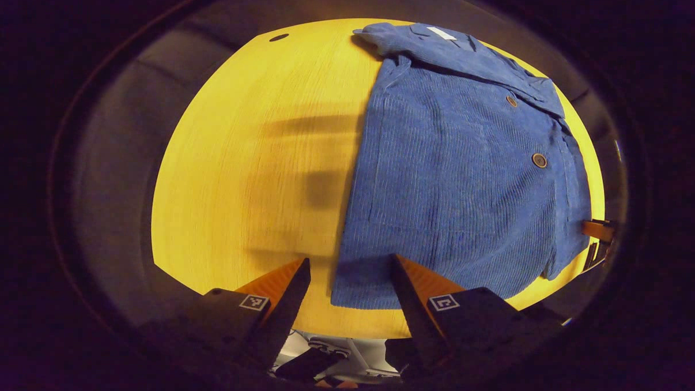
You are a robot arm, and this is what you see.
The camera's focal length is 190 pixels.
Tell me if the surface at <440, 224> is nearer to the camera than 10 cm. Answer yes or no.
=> no
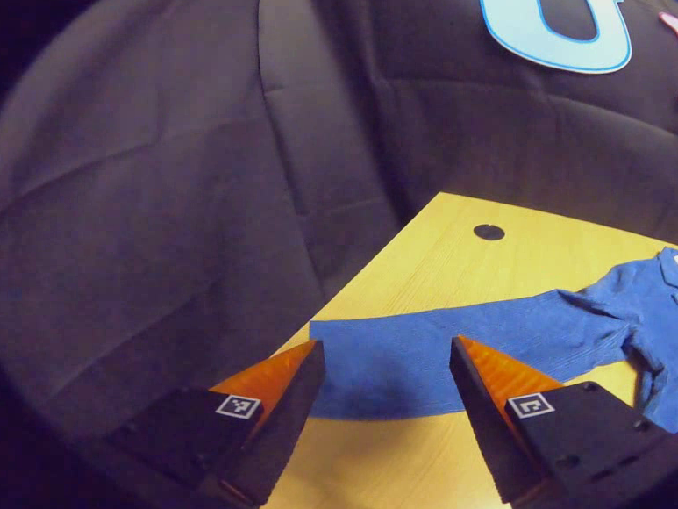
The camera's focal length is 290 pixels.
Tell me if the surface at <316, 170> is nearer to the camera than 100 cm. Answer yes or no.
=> yes
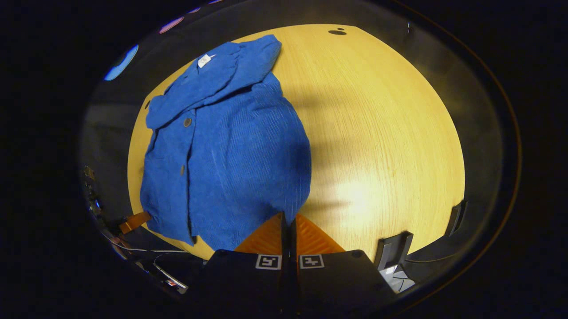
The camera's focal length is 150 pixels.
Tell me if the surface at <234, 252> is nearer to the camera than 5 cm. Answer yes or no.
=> no
